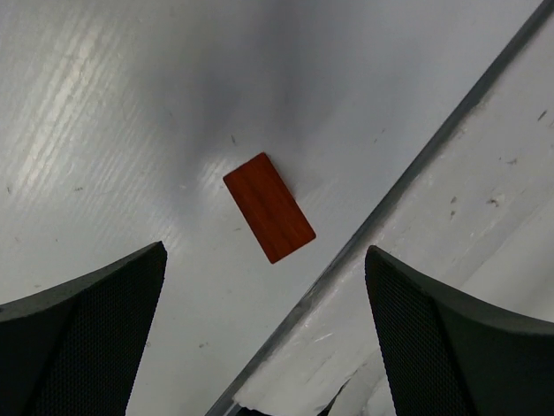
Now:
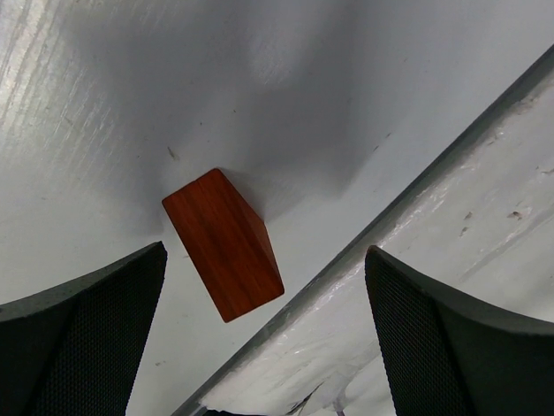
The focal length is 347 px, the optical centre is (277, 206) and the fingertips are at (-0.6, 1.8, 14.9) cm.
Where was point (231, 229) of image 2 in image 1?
[275, 193]
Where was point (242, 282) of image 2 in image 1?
[284, 232]
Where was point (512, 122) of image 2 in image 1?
[473, 121]
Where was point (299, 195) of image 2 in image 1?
[321, 177]
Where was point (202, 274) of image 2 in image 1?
[254, 229]
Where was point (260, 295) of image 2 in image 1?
[298, 239]
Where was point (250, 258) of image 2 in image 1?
[289, 213]
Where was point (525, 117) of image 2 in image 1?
[481, 117]
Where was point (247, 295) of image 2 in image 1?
[288, 241]
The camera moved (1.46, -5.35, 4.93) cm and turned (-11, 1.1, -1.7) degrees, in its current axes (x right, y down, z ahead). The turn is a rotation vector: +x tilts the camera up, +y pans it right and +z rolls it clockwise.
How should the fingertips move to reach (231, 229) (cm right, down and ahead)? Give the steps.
In image 1: (275, 193)
Lens distortion: small
With the camera's turn undone = (275, 193) rotated by (11, -1.1, 1.7) degrees = (270, 125)
Disparity in y = 125 - 229 = -104 px
Pixels from centre = 125 - 206 = -81 px
Depth = (focal length · move down - pixels from centre · move ahead) / disparity = (347 · (-5.35) - (-81) · 4.93) / (-104) = (-1856.45 - (-399.33)) / (-104) = -1457.12 / (-104) = 14.0 cm
Right of the camera = (x - centre x) · depth / focal length = (231 - 277) · 14.0 / 347 = -1.9 cm
Down from the camera = (y - centre y) · depth / focal length = (229 - 206) · 14.0 / 347 = 0.9 cm
From the fingertips = (right, down, depth) - fingertips = (-1.9, 0.9, 14.0) - (-0.6, 1.8, 14.9) = (-1.3, -0.9, -0.9) cm
Would closing now pinch that exact spot? maybe
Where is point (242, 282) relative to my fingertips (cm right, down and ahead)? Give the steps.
In image 1: (284, 232)
Lens distortion: small
With the camera's turn undone = (284, 232) rotated by (11, -1.1, 1.7) degrees = (278, 165)
Disparity in y = 165 - 282 = -117 px
Pixels from centre = 165 - 206 = -41 px
Depth = (focal length · move down - pixels from centre · move ahead) / disparity = (347 · (-5.35) - (-41) · 4.93) / (-117) = (-1856.45 - (-202.13)) / (-117) = -1654.32 / (-117) = 14.1 cm
Right of the camera = (x - centre x) · depth / focal length = (242 - 277) · 14.1 / 347 = -1.4 cm
Down from the camera = (y - centre y) · depth / focal length = (282 - 206) · 14.1 / 347 = 3.1 cm
From the fingertips = (right, down, depth) - fingertips = (-1.4, 3.1, 14.1) - (-0.6, 1.8, 14.9) = (-0.8, 1.3, -0.8) cm
Would closing now pinch that exact spot? yes
